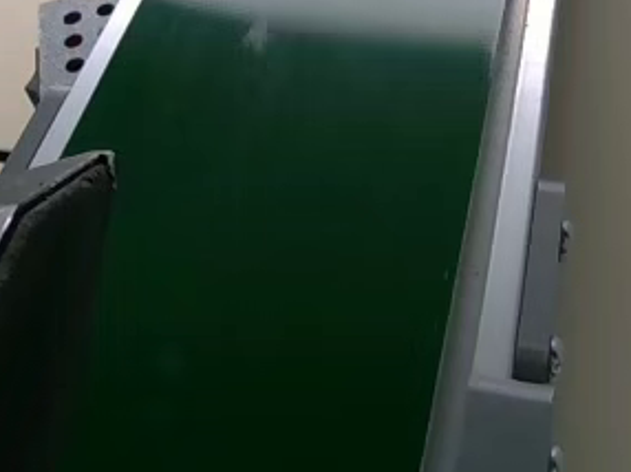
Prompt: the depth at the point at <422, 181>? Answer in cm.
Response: approx. 14.9 centimetres

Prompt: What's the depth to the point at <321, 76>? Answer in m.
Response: approx. 0.165 metres

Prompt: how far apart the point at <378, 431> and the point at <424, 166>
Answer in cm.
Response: approx. 4.7 centimetres

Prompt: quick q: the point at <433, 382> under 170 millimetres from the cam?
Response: yep

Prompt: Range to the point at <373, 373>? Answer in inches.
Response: approx. 5.2 inches

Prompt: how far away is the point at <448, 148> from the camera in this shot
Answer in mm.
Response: approx. 151 millimetres

